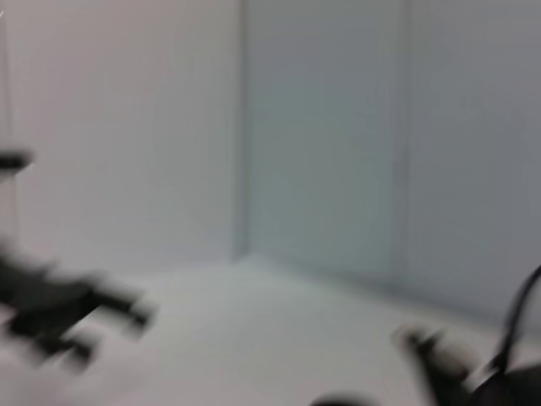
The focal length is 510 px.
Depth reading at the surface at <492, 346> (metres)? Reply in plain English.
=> The depth is 0.52 metres.
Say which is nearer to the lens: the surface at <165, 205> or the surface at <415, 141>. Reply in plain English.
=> The nearer one is the surface at <415, 141>.
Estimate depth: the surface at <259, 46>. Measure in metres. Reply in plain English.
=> Somewhere near 0.91 metres.
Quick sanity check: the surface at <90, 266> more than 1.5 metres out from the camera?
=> No.
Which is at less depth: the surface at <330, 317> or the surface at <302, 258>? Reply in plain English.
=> the surface at <330, 317>
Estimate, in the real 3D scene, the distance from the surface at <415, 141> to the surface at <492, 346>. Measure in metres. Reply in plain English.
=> It's about 0.28 metres.
